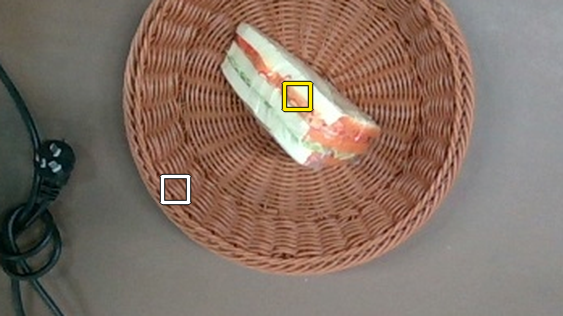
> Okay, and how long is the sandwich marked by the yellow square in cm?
roughly 14 centimeters
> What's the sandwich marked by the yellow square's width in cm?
roughly 6 centimeters
